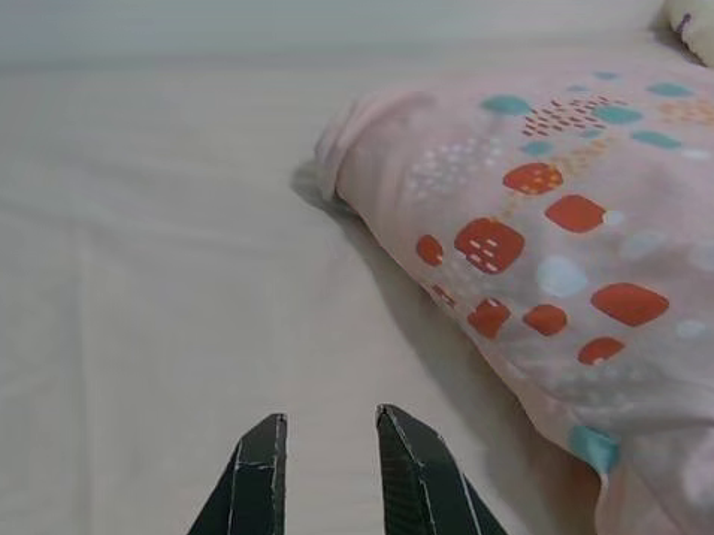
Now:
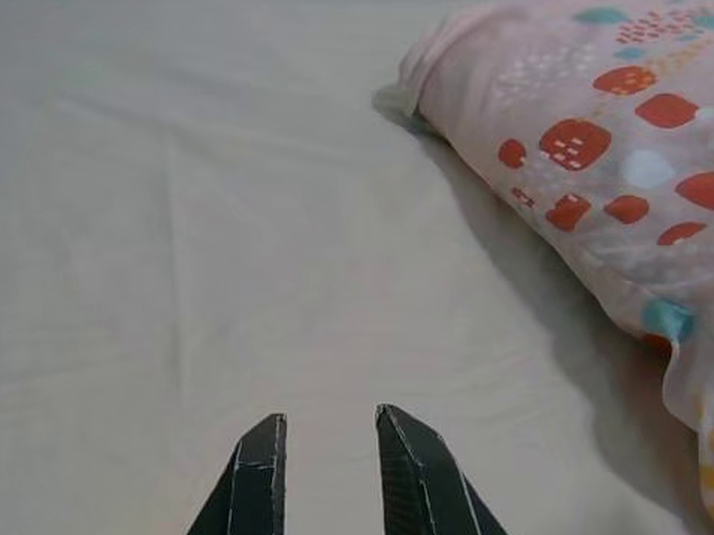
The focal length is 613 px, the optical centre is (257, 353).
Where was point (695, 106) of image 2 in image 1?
[602, 210]
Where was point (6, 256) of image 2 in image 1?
out of view
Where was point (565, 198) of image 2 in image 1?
[485, 302]
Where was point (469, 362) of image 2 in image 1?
hidden
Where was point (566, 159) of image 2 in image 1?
[483, 261]
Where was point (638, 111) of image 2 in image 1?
[548, 213]
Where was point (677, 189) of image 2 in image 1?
[592, 299]
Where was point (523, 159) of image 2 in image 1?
[440, 257]
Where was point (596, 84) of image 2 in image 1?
[506, 181]
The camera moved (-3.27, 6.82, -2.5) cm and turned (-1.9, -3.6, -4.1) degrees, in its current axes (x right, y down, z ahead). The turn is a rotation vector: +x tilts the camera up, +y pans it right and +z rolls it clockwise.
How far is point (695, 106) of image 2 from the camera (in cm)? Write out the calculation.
Match in image 1: (602, 210)
Lens distortion: small
Without the rotation = (602, 210) rotated by (1.9, 3.6, 4.1) degrees = (668, 210)
Shift in y = 210 - 106 = 104 px
Pixels from centre = 210 - 353 = -143 px
Depth = (focal length * move down - pixels from centre * move ahead) / shift = (613 * 6.82 - (-143) * (-2.5)) / 104 = (4180.66 - 357.5) / 104 = 3823.16 / 104 = 36.8 cm
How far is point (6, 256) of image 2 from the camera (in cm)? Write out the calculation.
Match in image 1: out of view, so can't triangulate
Depth ~ 43.2 cm
